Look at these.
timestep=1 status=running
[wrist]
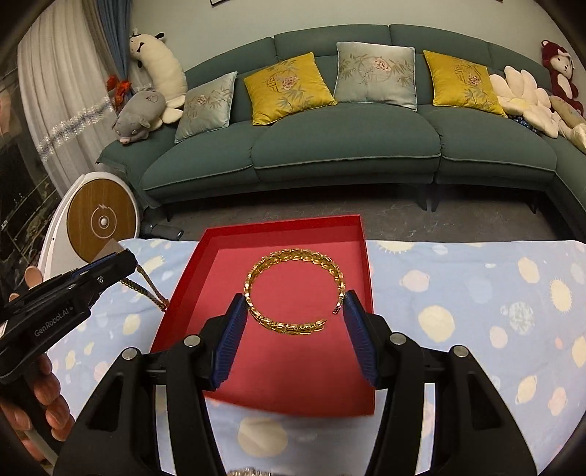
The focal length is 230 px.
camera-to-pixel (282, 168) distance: 79 cm
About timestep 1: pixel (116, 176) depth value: 89 cm
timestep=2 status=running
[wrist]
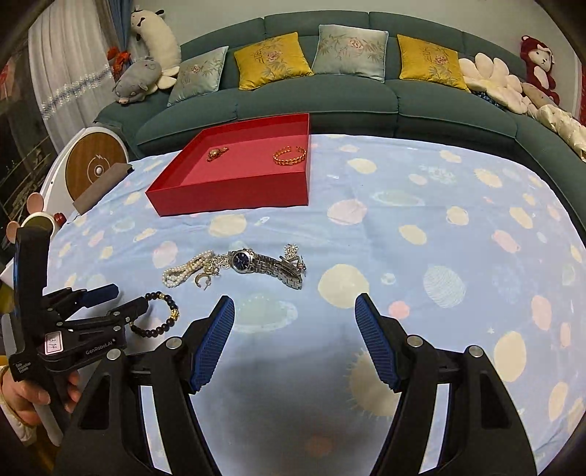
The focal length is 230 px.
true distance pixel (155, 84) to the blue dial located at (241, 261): 160 cm
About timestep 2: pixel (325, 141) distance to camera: 40 cm
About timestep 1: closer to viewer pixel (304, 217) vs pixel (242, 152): Pixel (242, 152)
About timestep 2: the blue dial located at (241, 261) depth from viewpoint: 23 cm
